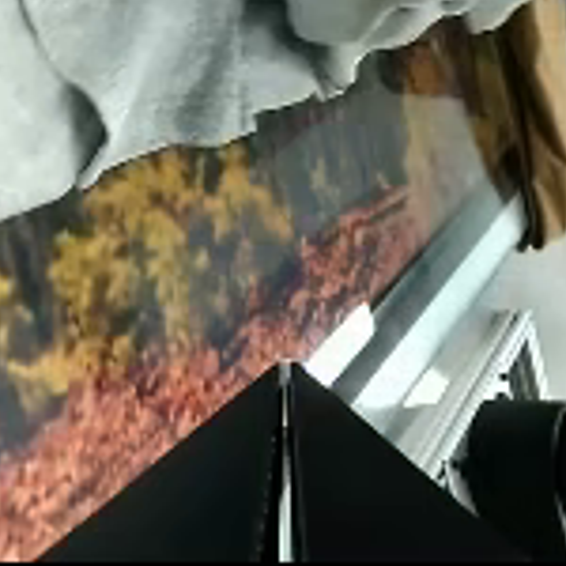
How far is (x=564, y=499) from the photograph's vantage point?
2.331ft

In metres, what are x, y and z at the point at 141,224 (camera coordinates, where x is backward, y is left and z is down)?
(-0.478, 0.075, -0.031)

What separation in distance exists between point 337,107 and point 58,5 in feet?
0.919

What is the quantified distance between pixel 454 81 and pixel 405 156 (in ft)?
0.419

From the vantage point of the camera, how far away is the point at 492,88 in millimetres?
896

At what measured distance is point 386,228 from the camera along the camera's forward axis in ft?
2.339

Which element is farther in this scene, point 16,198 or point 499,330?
point 499,330

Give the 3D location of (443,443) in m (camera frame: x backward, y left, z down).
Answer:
(-0.727, -0.128, 0.128)

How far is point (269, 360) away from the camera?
0.574 meters

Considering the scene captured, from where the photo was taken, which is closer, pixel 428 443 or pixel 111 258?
pixel 111 258

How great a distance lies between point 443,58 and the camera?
80.3cm

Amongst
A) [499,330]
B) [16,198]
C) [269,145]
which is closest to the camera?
[16,198]

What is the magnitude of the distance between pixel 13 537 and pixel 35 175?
0.161 metres

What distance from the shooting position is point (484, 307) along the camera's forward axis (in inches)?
33.81

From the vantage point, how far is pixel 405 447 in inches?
27.75

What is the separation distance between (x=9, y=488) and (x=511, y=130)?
680 millimetres

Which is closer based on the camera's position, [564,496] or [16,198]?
[16,198]

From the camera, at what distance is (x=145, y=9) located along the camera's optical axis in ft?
1.481

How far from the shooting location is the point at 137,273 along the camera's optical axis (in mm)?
475

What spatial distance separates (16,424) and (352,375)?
0.978ft

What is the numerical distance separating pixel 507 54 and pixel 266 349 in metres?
0.489

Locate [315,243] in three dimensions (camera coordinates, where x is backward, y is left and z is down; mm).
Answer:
(-623, -22, -27)

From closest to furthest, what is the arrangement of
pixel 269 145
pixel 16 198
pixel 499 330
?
pixel 16 198 → pixel 269 145 → pixel 499 330
